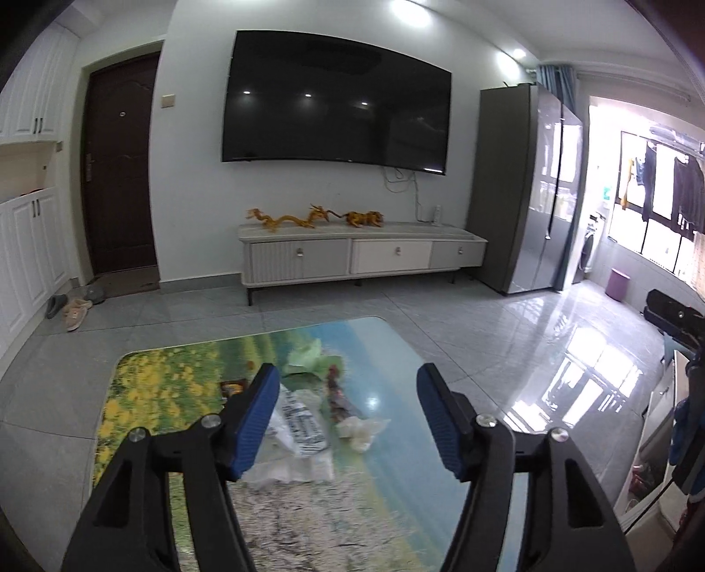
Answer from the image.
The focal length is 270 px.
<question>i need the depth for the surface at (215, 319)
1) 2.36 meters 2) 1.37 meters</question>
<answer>2</answer>
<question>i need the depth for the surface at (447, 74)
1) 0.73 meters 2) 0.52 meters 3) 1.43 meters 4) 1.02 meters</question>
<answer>3</answer>
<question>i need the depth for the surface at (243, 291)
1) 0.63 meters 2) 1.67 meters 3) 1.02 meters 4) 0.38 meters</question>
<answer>2</answer>
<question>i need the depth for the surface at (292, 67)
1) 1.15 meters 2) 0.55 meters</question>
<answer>1</answer>
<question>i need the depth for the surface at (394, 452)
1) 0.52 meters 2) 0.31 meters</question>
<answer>2</answer>
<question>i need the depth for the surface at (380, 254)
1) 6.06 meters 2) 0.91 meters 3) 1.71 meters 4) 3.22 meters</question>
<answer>3</answer>
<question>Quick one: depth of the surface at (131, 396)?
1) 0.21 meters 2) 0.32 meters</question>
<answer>2</answer>
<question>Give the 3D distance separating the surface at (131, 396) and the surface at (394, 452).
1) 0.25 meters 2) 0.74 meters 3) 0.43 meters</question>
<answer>3</answer>
